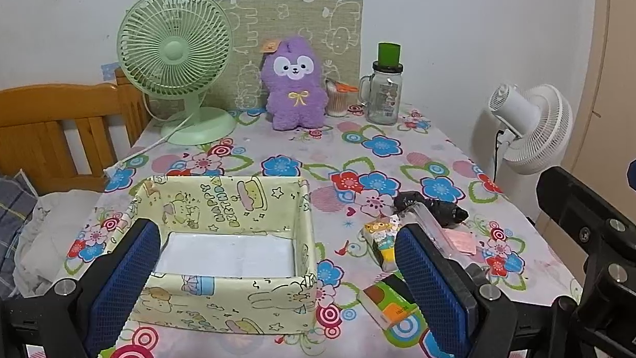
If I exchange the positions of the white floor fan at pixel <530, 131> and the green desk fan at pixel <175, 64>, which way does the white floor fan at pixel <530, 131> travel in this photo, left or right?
left
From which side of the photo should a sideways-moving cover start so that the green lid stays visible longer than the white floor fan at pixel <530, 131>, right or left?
right
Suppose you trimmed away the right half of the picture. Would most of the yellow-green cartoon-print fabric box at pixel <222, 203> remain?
yes
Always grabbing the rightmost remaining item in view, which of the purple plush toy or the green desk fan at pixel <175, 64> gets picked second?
the green desk fan
